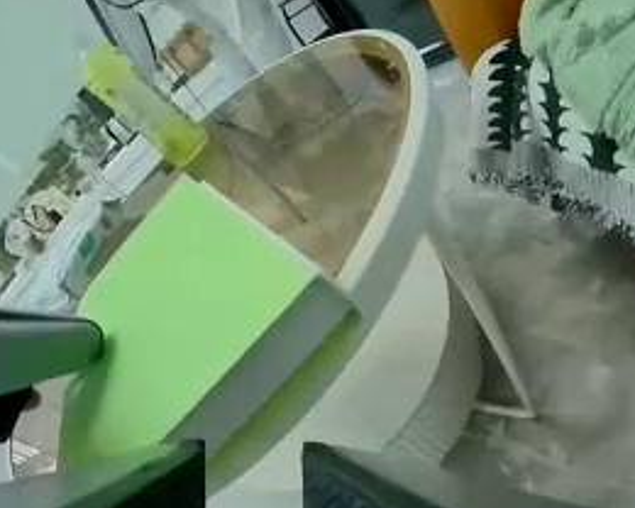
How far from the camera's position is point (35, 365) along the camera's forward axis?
0.148 m

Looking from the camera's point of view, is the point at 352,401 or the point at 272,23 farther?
the point at 272,23

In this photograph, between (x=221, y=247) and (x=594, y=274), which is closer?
(x=221, y=247)

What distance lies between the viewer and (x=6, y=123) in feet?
6.334

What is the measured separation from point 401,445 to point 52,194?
2882 mm

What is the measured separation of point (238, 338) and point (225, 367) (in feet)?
0.037

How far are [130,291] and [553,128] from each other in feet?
1.207

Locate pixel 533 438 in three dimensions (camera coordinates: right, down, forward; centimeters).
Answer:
(29.0, 23.5, 43.2)

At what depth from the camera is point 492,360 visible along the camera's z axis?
517mm

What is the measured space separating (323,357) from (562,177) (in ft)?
0.981

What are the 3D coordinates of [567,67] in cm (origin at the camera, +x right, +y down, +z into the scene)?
(18.9, -13.7, 24.0)

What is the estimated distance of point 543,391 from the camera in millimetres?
462

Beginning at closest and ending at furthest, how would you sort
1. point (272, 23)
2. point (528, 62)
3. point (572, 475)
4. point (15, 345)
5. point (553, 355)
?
point (15, 345)
point (528, 62)
point (572, 475)
point (553, 355)
point (272, 23)

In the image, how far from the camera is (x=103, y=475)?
6.3 cm

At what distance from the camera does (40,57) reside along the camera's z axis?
5.860 feet

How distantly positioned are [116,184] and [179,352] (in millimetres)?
2552

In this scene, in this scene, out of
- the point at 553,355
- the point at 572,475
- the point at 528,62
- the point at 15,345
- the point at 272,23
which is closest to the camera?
the point at 15,345

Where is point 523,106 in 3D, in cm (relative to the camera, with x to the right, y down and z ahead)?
(19.6, -13.7, 32.2)

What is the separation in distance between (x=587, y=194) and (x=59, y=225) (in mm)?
3016

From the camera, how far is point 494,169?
414 millimetres

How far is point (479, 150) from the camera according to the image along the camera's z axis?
41.4 centimetres

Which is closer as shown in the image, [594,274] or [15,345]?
[15,345]

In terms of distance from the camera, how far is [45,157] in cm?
216.0
